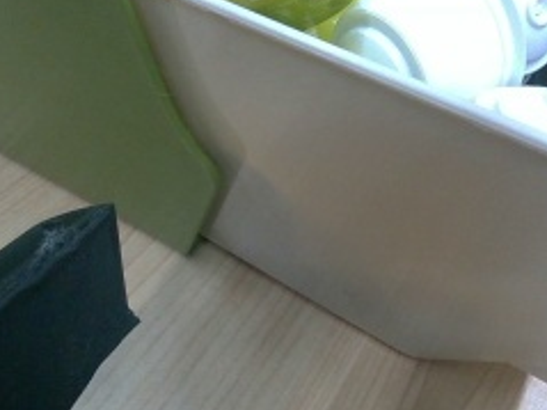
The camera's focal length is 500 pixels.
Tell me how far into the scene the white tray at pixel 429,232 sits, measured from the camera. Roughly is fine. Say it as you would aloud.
nine centimetres

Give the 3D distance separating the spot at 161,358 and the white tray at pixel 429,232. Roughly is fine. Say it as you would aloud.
twelve centimetres

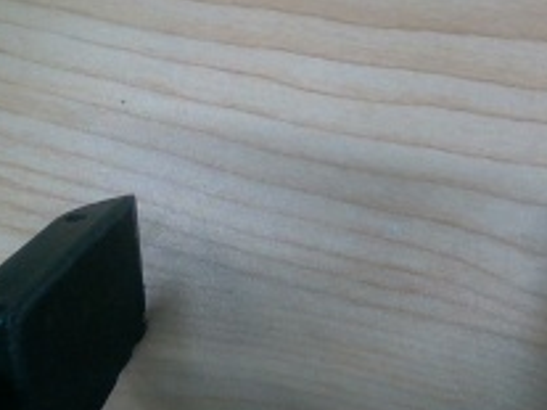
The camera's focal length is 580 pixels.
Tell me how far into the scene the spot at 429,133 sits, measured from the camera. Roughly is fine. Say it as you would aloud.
twelve centimetres

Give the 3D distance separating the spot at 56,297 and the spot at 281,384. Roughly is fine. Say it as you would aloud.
four centimetres

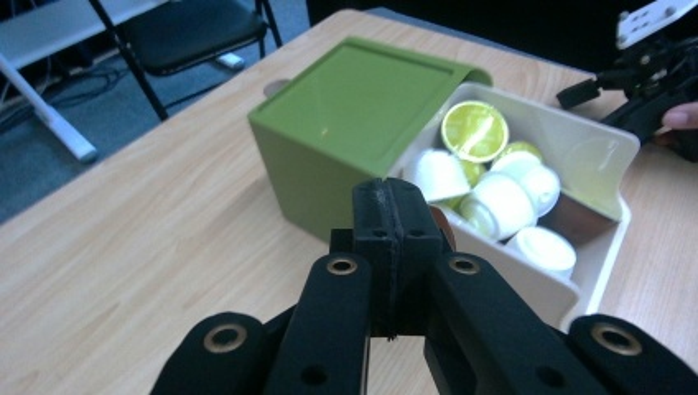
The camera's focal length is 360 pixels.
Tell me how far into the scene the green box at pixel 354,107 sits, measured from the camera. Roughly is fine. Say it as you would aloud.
twenty-seven centimetres

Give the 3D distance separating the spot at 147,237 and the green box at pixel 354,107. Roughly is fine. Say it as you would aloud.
twenty-six centimetres

